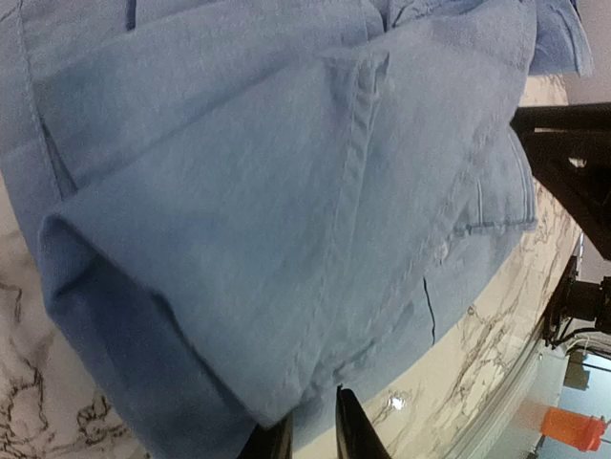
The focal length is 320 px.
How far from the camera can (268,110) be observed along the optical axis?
0.081m

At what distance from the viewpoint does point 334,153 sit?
0.088 m

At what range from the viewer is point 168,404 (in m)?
0.083

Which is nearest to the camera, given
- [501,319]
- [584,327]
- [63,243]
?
[63,243]

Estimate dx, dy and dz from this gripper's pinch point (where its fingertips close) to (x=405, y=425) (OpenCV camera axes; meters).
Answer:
(0.060, 0.069, 0.085)

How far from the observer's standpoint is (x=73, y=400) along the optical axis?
7.8 centimetres

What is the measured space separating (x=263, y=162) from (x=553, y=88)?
501mm

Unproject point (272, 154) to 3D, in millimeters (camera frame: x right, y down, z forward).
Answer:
(-10, -21, 82)

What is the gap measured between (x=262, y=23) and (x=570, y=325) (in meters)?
0.571

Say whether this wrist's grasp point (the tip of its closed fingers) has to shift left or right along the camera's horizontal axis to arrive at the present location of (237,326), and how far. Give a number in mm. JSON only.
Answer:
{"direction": "left", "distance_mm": 20}

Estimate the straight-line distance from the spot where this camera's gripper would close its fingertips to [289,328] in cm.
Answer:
2.9

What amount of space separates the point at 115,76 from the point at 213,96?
0.029 m

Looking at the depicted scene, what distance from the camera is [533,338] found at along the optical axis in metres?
0.329

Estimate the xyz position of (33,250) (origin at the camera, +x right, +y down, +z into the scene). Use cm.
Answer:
(-7.9, 0.4, 6.8)

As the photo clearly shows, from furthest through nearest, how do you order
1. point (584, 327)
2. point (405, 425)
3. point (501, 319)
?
1. point (584, 327)
2. point (501, 319)
3. point (405, 425)

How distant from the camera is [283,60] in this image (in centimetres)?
9.1

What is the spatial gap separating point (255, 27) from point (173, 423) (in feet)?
0.411

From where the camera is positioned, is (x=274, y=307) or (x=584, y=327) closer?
(x=274, y=307)

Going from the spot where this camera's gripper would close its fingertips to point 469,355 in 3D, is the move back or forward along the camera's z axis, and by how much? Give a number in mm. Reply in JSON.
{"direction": "forward", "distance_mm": 124}

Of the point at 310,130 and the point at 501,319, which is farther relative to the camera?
the point at 501,319

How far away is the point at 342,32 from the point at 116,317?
0.118 m

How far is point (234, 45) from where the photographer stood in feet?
0.267

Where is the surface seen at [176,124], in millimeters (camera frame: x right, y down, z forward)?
(-37, -30, 79)

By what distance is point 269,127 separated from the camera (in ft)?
0.266

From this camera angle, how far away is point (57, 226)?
0.212 feet

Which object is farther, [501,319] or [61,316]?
[501,319]

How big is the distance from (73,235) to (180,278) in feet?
0.105
